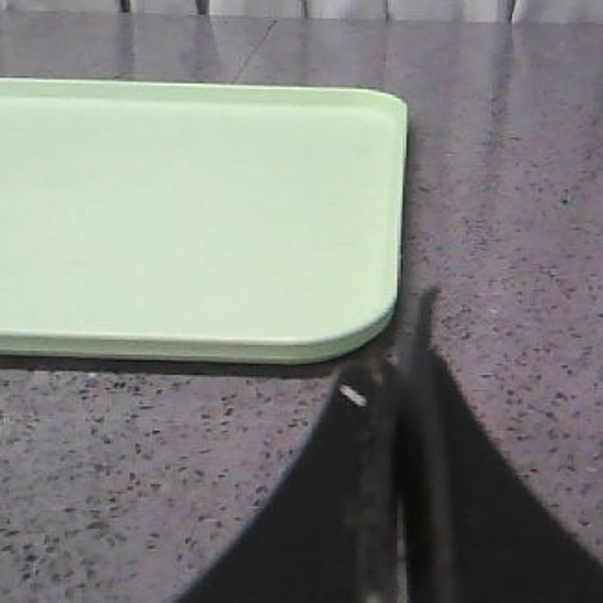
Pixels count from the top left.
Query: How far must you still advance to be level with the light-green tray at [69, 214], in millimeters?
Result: 258mm.
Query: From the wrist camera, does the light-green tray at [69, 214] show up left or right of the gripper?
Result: Left.
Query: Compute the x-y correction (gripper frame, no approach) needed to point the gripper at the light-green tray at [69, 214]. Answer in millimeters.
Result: 134mm left, 78mm down.
